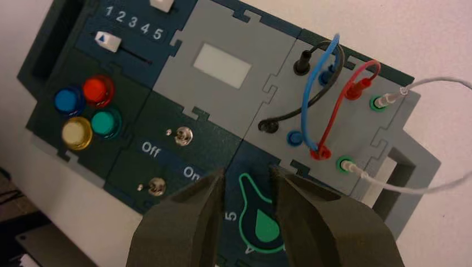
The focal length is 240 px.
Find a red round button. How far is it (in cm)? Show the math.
Pixel: (99, 87)
Opposite edges: (91, 104), (105, 76)
Apparent span = sqrt((105 - 91)^2 + (104 - 76)^2) = 31 px
True span: about 3.1 cm
Depth = focal length * true span / apparent span = 240 * 3.1 / 31 = 24.0 cm
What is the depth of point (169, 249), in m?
0.07
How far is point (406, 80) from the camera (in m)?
0.19
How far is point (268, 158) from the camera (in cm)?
20.3
